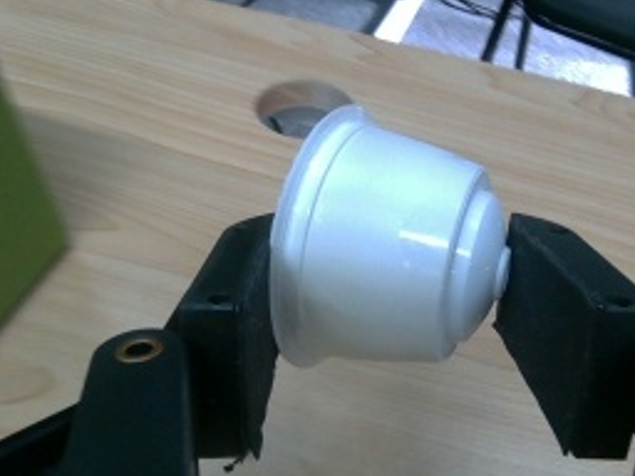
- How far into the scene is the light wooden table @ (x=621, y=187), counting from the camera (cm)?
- 24.3 centimeters.
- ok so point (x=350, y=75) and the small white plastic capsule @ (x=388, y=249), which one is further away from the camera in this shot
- Point (x=350, y=75).
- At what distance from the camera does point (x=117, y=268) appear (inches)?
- 7.8 inches.
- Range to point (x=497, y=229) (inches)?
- 3.5 inches.
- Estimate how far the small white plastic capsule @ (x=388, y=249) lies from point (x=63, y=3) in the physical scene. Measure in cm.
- 32.7 centimeters.
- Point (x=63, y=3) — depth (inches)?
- 12.9 inches.
